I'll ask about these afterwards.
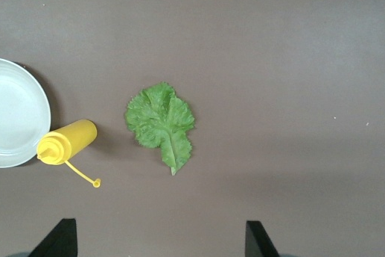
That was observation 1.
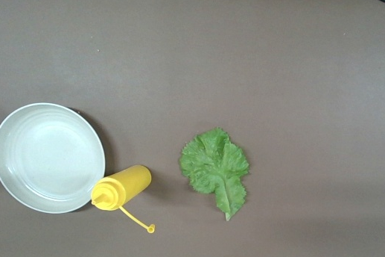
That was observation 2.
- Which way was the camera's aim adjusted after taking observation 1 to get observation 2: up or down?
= up
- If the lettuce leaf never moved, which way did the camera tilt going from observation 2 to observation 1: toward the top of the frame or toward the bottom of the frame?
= toward the bottom of the frame
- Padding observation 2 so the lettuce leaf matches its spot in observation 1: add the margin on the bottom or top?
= bottom
